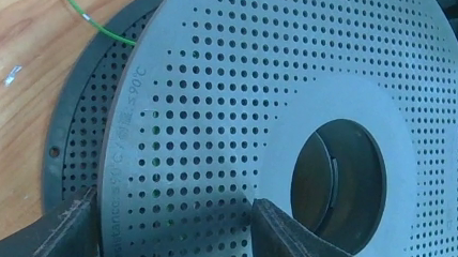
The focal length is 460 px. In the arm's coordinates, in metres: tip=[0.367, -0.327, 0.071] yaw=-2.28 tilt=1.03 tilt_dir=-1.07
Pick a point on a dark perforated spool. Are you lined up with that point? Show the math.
Dark perforated spool: at (88, 91)
Where the gripper would land, going straight down: (175, 204)
Error right in the image ≈ -0.014 m
Error up in the image ≈ 0.044 m
Image right, in the arm's axes = (cos(yaw), sin(yaw)) = (cos(-2.28), sin(-2.28)) = (-0.651, -0.759)
Image up, in the arm's axes = (-sin(yaw), cos(yaw)) = (0.759, -0.651)
Move = error right * image right + error up * image up = -0.014 * (-0.651, -0.759) + 0.044 * (0.759, -0.651) = (0.043, -0.018) m
Target = tip + move = (0.367, -0.327) + (0.043, -0.018) = (0.410, -0.345) m
Distance to move = sqrt(0.043^2 + (-0.018)^2) = 0.047 m
Lined up (within 0.02 m)? 0.047 >= 0.02, so no
